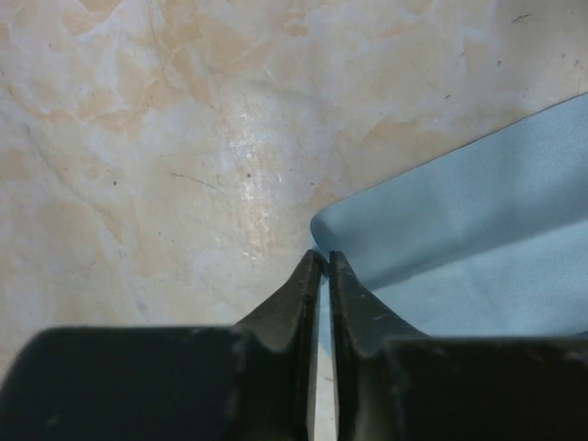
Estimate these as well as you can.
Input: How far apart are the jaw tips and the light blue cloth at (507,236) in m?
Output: 0.067 m.
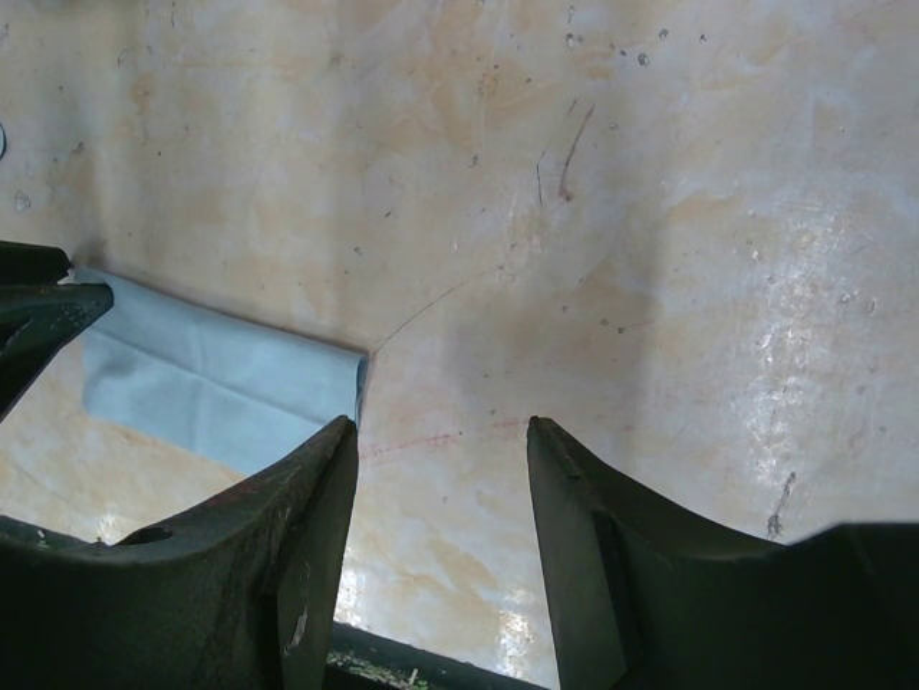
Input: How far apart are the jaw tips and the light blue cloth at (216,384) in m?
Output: 0.123 m.
